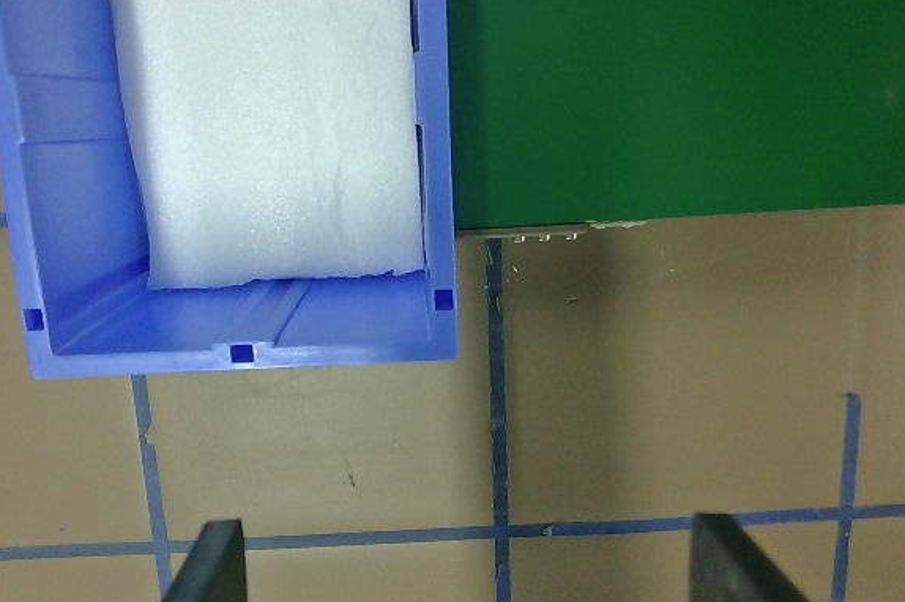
**Along the line the hand is pointing, how far ahead of the fingertips does the white foam at 262,10 lie? Roughly is fine.**
about 269 millimetres

**The white foam at 262,10, relative to the gripper: left side or right side?**
left

**For alignment with the white foam at 262,10, how much vertical motion in the tool frame does the gripper need? Roughly is fine.**
up: 175 millimetres

